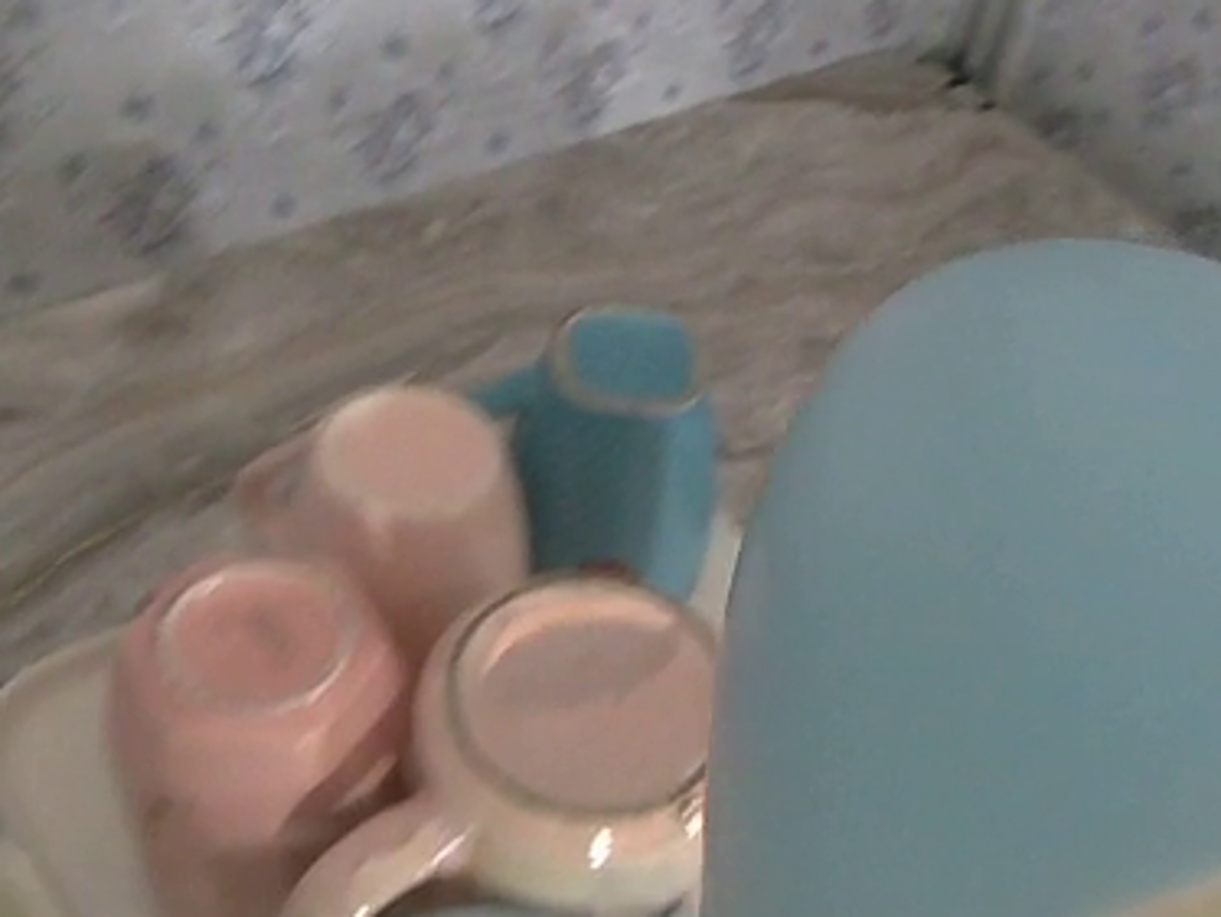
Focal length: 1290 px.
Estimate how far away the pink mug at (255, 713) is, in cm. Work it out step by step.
Real span ≈ 8.8 cm
Edges: (144, 857), (352, 589)
Span in pixels = √((352 − 144)² + (857 − 589)²) = 339 px
Depth = focal length × real span / span in pixels = 1290 × 8.8 / 339 = 33.5 cm
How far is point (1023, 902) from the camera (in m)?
0.059
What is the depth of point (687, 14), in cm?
67.2
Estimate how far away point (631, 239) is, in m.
0.634
